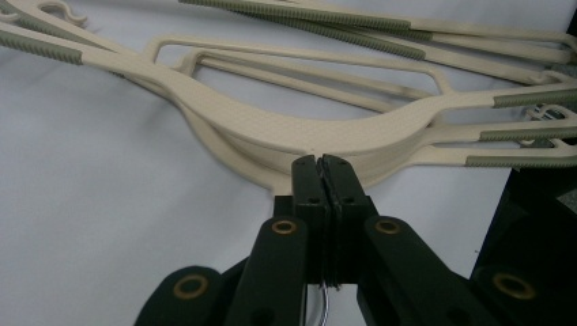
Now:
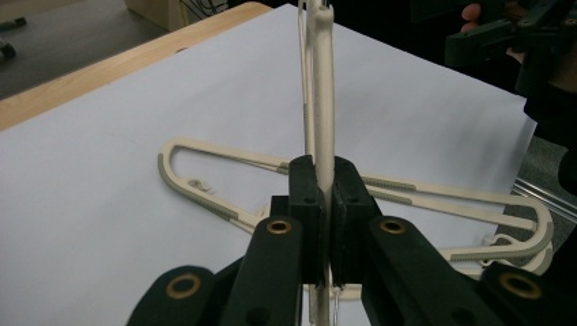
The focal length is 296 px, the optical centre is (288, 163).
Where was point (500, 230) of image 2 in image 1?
[550, 100]
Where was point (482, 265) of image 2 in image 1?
[522, 143]
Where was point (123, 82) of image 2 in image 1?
out of view
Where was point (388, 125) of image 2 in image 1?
out of view
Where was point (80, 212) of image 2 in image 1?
out of view
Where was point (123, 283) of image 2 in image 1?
out of view
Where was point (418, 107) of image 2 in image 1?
out of view
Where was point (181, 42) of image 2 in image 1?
out of view
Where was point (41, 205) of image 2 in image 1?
out of view
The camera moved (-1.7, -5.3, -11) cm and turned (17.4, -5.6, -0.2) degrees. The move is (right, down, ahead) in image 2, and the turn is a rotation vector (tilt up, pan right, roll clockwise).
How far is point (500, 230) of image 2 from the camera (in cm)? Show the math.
Same point in image 1: (550, 100)
Lens distortion: small
Corrected for the turn = (550, 100) rotated by (-17.4, 5.6, 0.2) degrees = (601, 190)
Parallax in x = 601 - 500 = 101 px
Pixels from centre = 601 - 288 = 313 px
Depth = (focal length * move right - pixels from centre * move ahead) / parallax = (296 * (-1.7) - 313 * (-11)) / 101 = (-503.2 - (-3443)) / 101 = 2939.8 / 101 = 29.1 cm
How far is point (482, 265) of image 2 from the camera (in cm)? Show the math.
Same point in image 1: (522, 143)
Lens distortion: small
Corrected for the turn = (522, 143) rotated by (-17.4, 5.6, 0.2) degrees = (581, 238)
Parallax in x = 581 - 482 = 99 px
Pixels from centre = 581 - 288 = 293 px
Depth = (focal length * move right - pixels from centre * move ahead) / parallax = (296 * (-1.7) - 293 * (-11)) / 99 = (-503.2 - (-3223)) / 99 = 2719.8 / 99 = 27.5 cm
